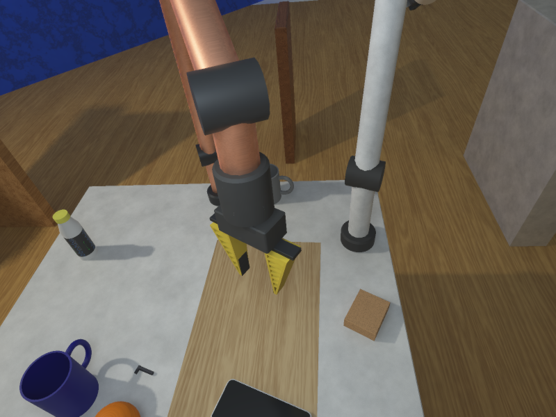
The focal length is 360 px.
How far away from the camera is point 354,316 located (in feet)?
2.17

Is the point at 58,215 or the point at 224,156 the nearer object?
the point at 224,156

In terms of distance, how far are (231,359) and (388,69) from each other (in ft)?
1.83

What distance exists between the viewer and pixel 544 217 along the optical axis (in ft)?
4.64

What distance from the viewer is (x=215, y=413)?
0.58 meters

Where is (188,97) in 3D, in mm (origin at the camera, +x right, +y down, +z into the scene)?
(-174, -216, 695)

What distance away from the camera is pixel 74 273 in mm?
816

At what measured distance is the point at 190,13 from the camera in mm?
315

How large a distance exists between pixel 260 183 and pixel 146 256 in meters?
0.58

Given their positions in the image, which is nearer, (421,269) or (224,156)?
(224,156)

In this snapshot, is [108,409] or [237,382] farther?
[237,382]

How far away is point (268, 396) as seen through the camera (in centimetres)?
59.1

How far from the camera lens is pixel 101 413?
54.2 centimetres

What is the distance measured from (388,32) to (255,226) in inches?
13.94

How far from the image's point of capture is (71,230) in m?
0.77

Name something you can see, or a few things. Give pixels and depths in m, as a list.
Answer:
- bottle (75,235): 0.786 m
- mug (53,375): 0.613 m
- box (366,314): 0.661 m

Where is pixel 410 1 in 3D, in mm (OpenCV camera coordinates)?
(292, -457, 788)

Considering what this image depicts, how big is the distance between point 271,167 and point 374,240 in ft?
1.02
